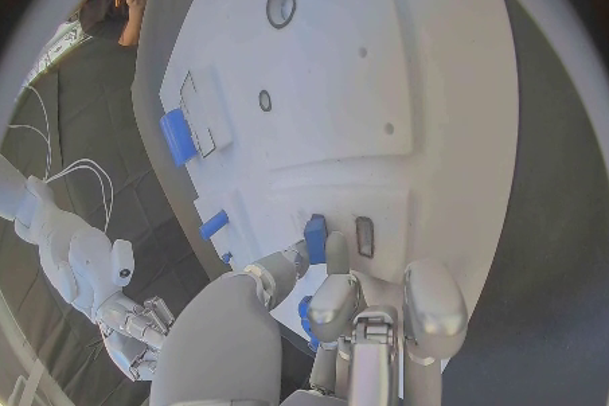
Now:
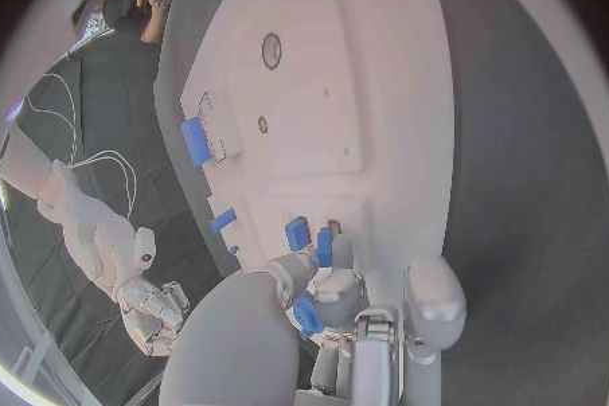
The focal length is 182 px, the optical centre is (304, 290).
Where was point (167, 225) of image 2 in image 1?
[151, 236]
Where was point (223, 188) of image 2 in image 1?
[212, 188]
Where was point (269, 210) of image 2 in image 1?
[271, 208]
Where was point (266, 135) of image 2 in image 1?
[270, 113]
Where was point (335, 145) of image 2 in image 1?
[374, 121]
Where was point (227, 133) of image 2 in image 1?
[217, 119]
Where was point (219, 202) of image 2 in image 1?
[208, 204]
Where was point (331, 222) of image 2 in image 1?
[360, 220]
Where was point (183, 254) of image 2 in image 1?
[171, 264]
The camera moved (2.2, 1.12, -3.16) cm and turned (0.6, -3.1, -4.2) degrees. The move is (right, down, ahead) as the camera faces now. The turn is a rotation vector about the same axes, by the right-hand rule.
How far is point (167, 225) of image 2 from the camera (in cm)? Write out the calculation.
Match in image 1: (151, 236)
Lens distortion: too large to triangulate
Estimated depth ≈ 87.2 cm
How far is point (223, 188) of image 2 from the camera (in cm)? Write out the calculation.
Match in image 1: (212, 188)
Lens distortion: too large to triangulate
Estimated depth ≈ 26.5 cm
